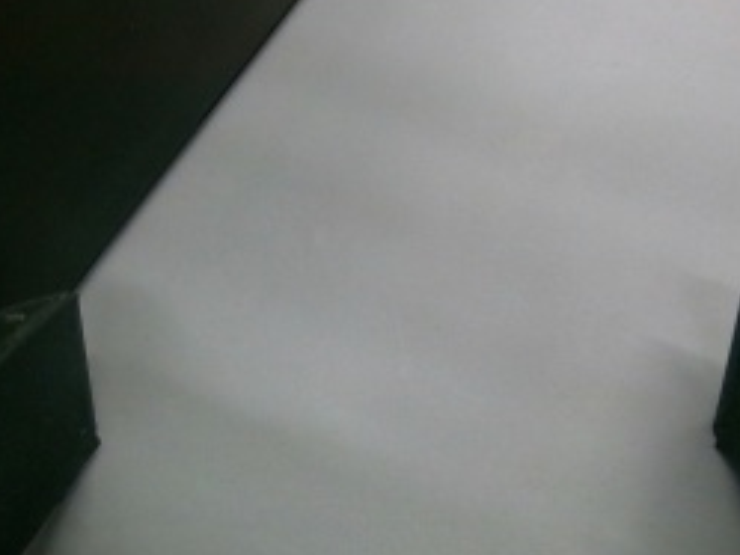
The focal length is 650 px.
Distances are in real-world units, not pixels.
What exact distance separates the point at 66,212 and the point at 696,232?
0.403ft

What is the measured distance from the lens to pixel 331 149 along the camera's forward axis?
141mm

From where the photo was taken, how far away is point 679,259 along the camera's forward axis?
13.0 centimetres

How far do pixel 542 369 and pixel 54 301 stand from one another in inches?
3.27

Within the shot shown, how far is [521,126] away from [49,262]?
0.333 feet

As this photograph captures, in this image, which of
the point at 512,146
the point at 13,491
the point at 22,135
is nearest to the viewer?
the point at 13,491

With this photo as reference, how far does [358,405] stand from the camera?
11.7 cm

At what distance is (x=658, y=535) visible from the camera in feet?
0.36

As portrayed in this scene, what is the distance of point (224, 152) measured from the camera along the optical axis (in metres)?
0.14

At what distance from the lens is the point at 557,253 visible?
0.429 feet

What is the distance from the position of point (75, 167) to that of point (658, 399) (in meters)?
0.11

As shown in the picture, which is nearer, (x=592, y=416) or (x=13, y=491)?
(x=13, y=491)

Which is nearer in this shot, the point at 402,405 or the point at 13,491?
the point at 13,491

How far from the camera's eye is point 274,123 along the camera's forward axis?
0.474ft

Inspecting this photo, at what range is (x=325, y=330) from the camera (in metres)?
0.12

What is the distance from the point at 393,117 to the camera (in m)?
0.14

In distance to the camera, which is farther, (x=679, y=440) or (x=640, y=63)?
(x=640, y=63)

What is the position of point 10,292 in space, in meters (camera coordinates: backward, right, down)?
(-0.108, -0.062, 0.003)

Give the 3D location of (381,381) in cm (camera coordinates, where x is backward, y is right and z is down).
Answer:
(-11.9, 0.2, 1.9)

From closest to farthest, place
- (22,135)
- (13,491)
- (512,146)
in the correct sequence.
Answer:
(13,491) < (22,135) < (512,146)

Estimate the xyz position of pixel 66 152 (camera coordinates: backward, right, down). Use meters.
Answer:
(-0.112, -0.053, -0.022)

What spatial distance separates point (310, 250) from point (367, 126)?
0.110 ft

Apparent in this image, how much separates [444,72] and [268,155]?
0.05 m
